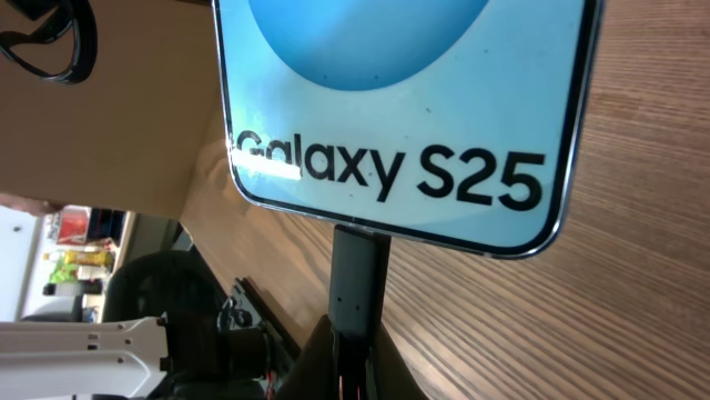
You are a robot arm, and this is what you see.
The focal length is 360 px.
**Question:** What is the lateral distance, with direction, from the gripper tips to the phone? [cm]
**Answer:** right by 0.9 centimeters

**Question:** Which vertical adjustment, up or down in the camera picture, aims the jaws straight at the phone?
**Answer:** up

